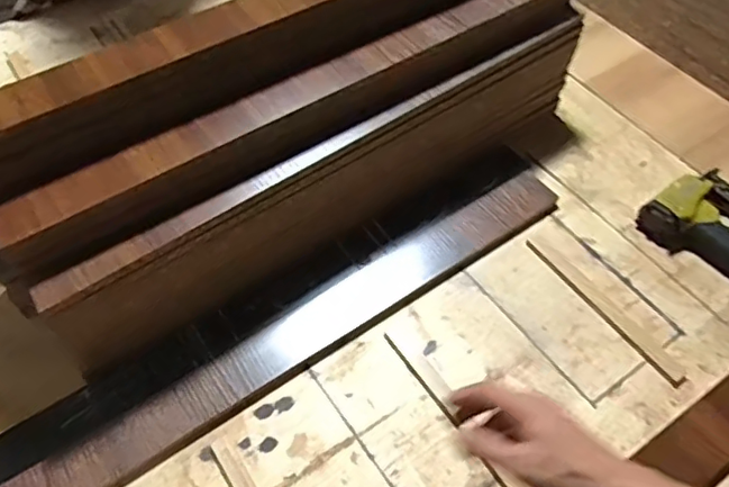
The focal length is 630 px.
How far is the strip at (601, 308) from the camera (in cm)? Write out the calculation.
Endpoints: (532, 238), (684, 383)
Actual size ≈ 25.5 cm
Apparent size = √((684 − 532)² + (383 − 238)²) = 210 px
Distance = focal length × actual size / apparent size = 630 × 25.5 / 210 = 76.5 cm
